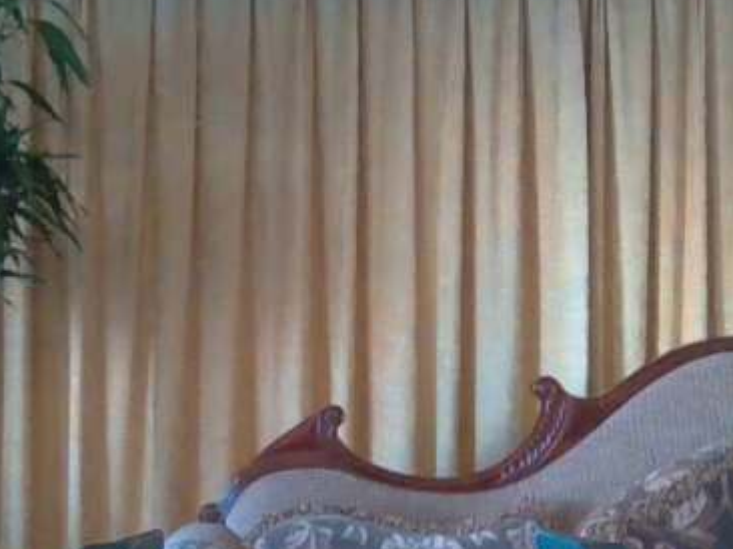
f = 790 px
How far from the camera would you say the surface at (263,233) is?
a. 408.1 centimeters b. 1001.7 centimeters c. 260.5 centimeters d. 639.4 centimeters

c.

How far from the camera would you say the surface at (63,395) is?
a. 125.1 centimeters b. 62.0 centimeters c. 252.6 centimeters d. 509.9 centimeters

c.

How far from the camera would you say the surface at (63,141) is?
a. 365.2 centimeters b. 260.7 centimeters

b.

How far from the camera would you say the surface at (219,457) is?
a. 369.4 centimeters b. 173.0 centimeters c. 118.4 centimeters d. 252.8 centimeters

d.

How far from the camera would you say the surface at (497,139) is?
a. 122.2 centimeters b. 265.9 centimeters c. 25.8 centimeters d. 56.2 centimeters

b.

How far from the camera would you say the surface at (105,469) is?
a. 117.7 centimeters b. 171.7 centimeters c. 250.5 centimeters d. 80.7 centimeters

c.

